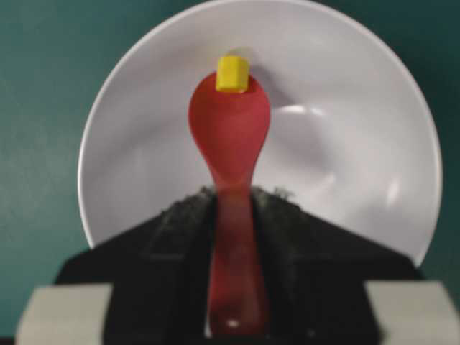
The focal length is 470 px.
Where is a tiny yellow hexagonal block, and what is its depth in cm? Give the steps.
Pixel: (232, 79)
Edges: (231, 92), (233, 55)
Span in pixels = sqrt((233 - 231)^2 + (92 - 55)^2) = 37 px
Physical span ≈ 1.5 cm
Depth = focal length * physical span / span in pixels = 470 * 1.5 / 37 = 19.1 cm
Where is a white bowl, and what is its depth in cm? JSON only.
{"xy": [352, 145], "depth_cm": 23.2}
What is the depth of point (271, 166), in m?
0.246
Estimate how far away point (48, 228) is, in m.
0.281
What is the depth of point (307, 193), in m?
0.239
